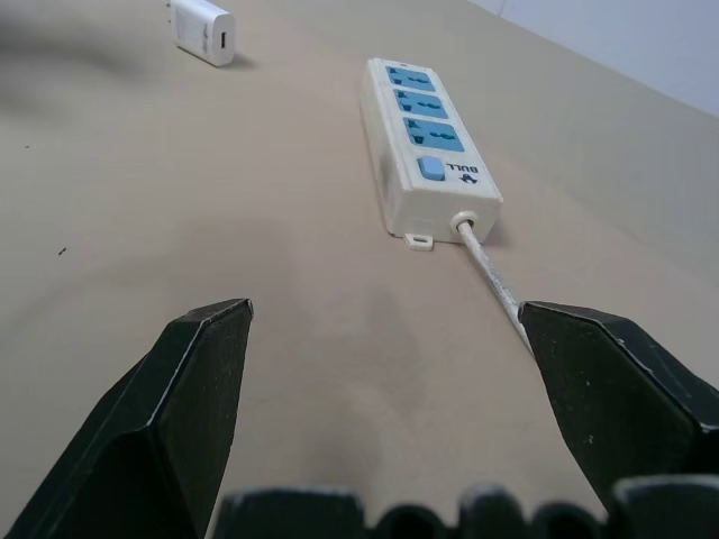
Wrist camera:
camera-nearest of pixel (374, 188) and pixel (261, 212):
pixel (261, 212)
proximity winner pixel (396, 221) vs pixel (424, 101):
pixel (396, 221)
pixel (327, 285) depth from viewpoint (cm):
21.7
